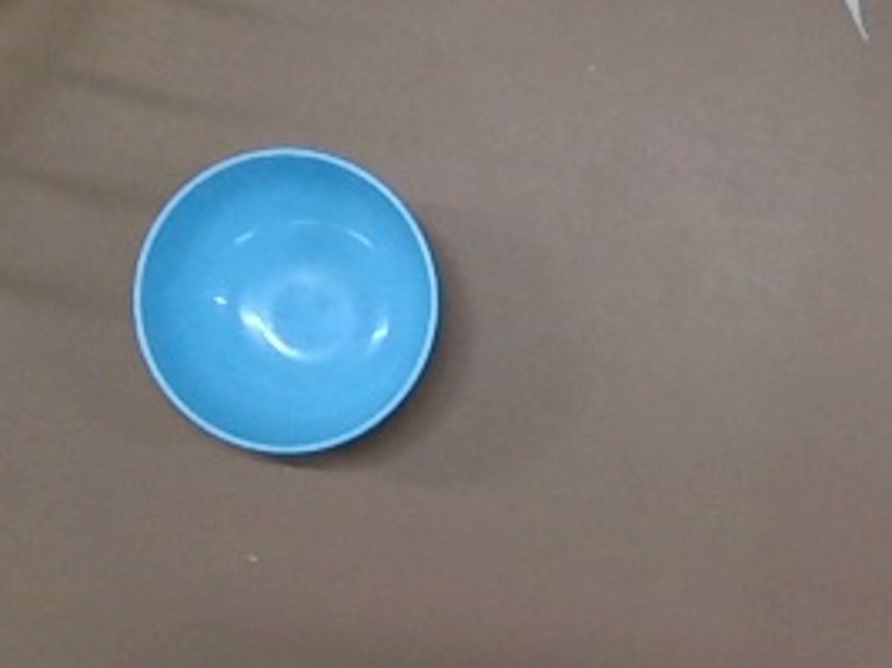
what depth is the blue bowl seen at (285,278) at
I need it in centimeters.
The blue bowl seen at (285,278) has a depth from the camera of 60.7 centimeters.
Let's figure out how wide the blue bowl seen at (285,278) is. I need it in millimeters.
The blue bowl seen at (285,278) is approximately 133 millimeters in width.
